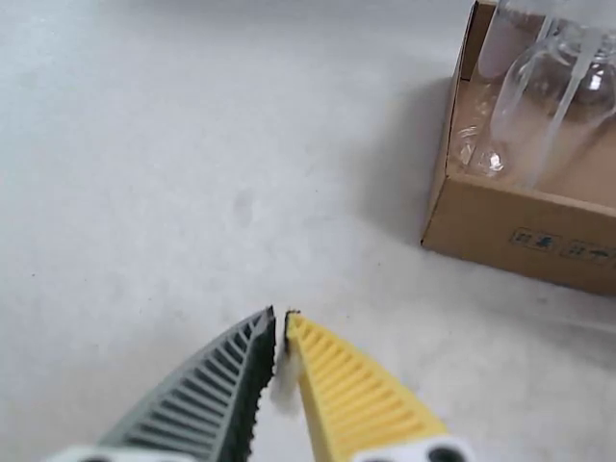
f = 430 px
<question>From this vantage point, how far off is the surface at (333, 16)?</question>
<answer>about 34.5 centimetres</answer>
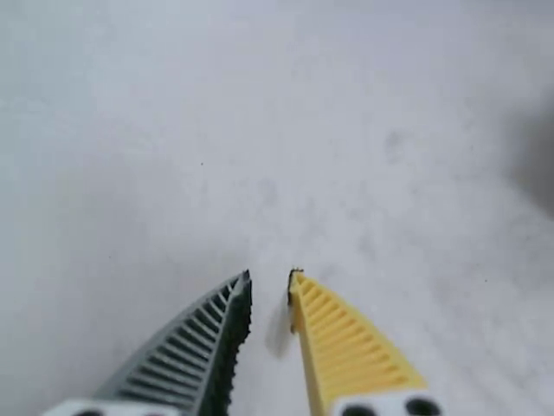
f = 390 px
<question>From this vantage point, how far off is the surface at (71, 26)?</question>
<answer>about 28.6 centimetres</answer>
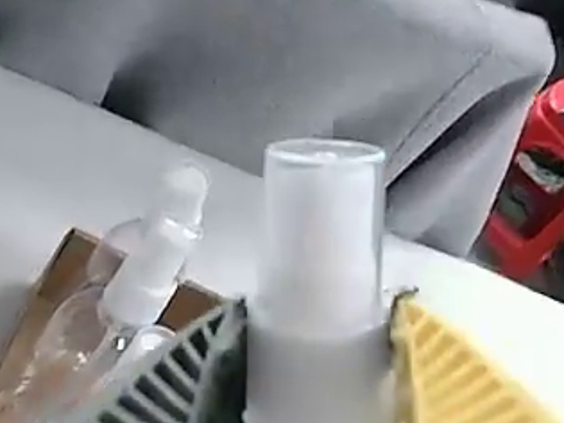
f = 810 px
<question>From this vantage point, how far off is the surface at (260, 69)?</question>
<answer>about 51.8 centimetres</answer>
